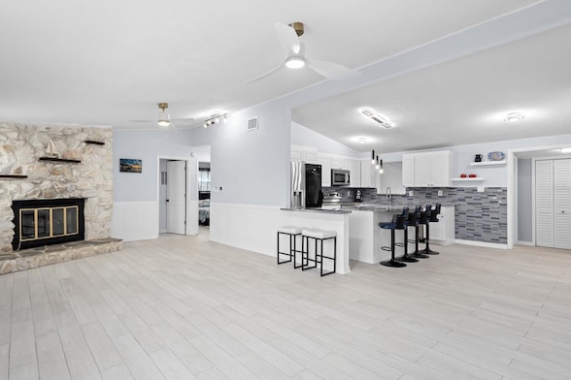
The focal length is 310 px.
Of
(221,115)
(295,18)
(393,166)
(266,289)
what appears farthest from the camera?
(393,166)

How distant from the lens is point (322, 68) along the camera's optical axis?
308 centimetres

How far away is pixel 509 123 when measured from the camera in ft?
18.9

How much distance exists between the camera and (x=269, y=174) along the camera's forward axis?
5836 mm

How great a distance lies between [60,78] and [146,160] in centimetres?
398

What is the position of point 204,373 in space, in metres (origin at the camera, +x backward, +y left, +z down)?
(-2.12, 0.56, 1.26)

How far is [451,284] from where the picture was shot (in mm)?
4167

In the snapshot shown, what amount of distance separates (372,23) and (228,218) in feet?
15.9

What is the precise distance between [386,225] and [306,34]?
3.26 metres

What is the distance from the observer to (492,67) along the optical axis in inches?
151

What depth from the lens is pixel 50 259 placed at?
5.14 m

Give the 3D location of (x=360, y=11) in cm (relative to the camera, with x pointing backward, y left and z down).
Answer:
(-277, -67, -159)

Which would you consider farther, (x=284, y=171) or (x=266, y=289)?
(x=284, y=171)

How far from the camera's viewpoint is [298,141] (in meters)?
7.34

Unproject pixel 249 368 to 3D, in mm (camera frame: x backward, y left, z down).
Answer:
(-2191, 259, 1262)

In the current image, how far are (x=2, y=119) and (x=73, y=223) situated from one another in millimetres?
2230

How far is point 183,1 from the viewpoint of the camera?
2425 millimetres

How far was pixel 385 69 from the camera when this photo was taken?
404 centimetres

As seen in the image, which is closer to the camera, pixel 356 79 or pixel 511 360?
pixel 511 360

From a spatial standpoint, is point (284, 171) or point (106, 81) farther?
point (284, 171)

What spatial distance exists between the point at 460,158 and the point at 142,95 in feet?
22.5

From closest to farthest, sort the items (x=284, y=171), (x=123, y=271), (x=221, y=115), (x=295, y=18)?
(x=295, y=18), (x=123, y=271), (x=284, y=171), (x=221, y=115)

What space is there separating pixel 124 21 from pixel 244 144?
3.85 metres
